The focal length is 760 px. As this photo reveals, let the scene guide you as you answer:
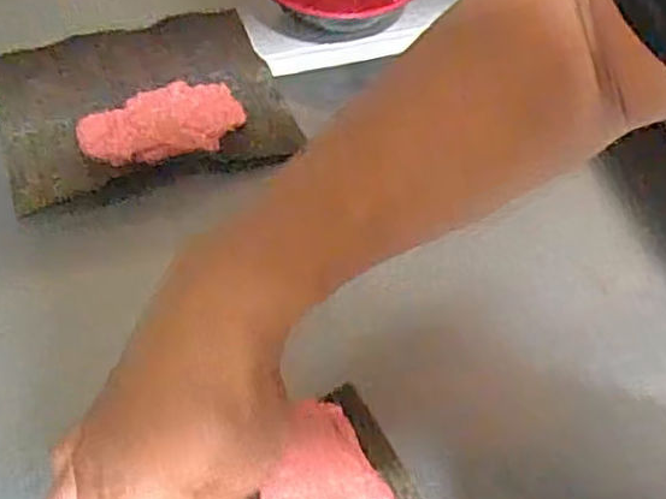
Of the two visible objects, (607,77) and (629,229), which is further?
(629,229)

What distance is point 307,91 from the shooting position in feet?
1.873

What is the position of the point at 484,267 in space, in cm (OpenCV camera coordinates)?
(9.9, 1.2, 49.9)

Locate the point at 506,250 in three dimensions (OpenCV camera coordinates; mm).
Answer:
(114, 1, 503)

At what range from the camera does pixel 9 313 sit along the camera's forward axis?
43.7 cm

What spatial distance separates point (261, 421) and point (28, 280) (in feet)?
0.725

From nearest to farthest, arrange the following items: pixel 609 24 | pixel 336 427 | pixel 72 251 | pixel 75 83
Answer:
1. pixel 609 24
2. pixel 336 427
3. pixel 72 251
4. pixel 75 83

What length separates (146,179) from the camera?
505mm

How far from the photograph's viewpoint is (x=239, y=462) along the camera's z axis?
29.8 cm

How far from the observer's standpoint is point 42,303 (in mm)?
443

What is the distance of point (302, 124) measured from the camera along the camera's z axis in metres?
0.548

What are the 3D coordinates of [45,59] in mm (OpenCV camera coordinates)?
(-223, -147, 579)

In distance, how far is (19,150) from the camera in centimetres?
51.5

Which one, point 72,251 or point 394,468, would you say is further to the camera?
point 72,251

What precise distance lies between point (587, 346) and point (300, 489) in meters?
0.208

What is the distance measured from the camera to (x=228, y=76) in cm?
56.8

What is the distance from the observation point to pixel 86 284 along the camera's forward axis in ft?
1.471

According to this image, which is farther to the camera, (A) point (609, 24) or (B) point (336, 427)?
(B) point (336, 427)

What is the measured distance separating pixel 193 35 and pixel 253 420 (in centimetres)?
38.9

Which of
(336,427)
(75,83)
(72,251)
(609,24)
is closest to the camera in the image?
(609,24)

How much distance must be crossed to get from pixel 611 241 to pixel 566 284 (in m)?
0.042

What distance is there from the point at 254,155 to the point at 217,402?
0.849ft

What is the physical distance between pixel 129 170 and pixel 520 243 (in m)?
0.265
